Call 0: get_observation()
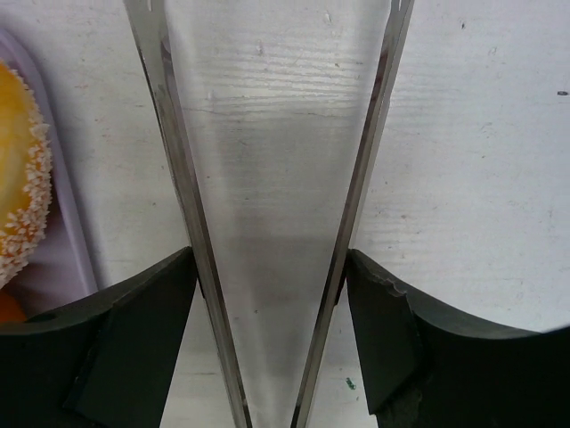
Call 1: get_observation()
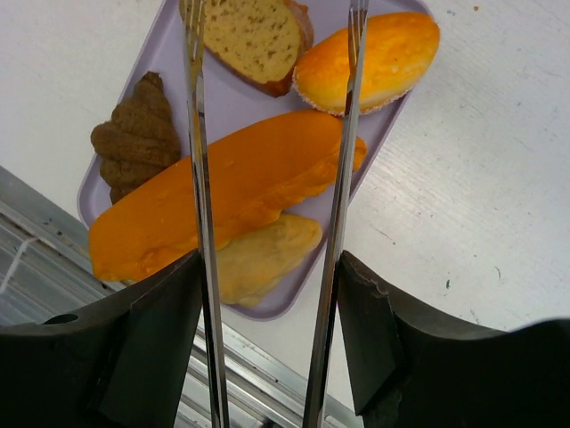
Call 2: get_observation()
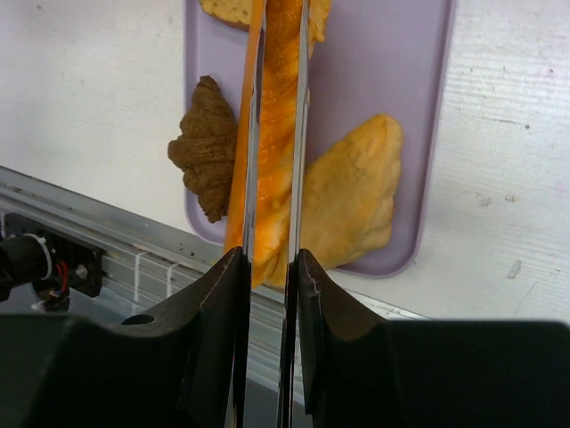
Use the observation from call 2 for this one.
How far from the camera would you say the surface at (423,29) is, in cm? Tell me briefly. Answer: It's 24.1 centimeters away.
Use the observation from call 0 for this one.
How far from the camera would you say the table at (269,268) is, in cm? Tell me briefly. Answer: Its depth is about 16.8 centimeters.
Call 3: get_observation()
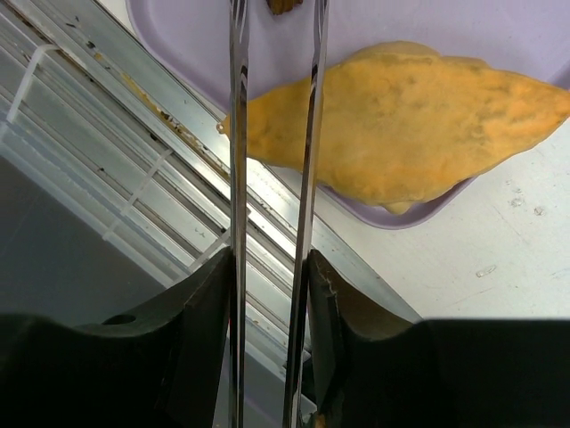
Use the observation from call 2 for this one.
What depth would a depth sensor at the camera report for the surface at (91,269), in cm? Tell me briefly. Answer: 44.8 centimeters from the camera.
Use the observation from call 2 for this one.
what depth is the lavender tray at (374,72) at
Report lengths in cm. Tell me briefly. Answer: 26.0 centimeters, roughly.
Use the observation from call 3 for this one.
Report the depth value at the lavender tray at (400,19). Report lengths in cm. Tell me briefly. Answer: It's about 18.3 centimeters away.
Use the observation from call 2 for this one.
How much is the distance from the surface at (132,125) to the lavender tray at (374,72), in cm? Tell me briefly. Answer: Just about 26.1 centimeters.
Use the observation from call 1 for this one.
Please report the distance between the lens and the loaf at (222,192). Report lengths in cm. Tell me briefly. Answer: Roughly 25.2 centimeters from the viewpoint.
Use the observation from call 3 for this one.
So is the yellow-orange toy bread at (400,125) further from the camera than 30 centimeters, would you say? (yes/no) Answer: no
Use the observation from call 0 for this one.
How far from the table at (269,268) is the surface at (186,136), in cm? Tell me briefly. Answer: Approximately 7.1 centimeters.
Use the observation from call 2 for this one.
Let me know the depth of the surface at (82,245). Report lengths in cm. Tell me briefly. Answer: That's 44.3 centimeters.
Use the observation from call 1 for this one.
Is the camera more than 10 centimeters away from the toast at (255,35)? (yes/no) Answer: yes
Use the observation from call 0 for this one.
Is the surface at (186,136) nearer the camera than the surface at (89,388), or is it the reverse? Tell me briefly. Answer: The surface at (89,388) is closer to the camera.
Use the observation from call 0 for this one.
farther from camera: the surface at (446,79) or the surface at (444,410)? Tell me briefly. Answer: Farther: the surface at (446,79)
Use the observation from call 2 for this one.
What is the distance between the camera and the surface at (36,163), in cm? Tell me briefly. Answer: It's about 46.2 centimeters away.
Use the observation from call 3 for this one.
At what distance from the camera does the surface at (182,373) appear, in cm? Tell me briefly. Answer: Estimated at 7.5 centimeters.
